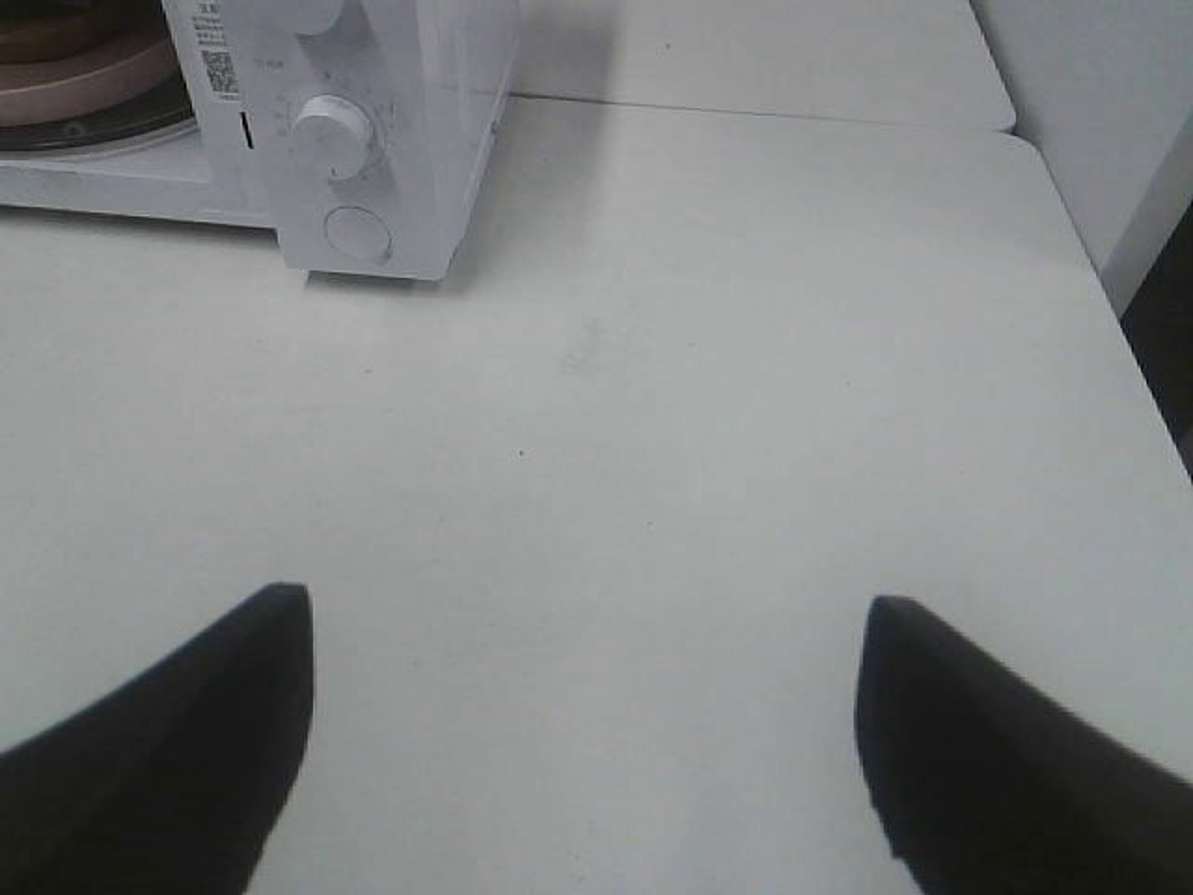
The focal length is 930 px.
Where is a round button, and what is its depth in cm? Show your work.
Pixel: (332, 135)
Edges: (315, 170), (354, 104)
Span in the image = √((354 - 315)² + (170 - 104)²) = 77 px
Real span ≈ 3.8 cm
Distance = focal length · real span / span in the image = 930 · 3.8 / 77 = 45.9 cm
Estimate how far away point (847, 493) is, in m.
0.46
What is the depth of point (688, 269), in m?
0.57
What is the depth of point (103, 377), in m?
0.50
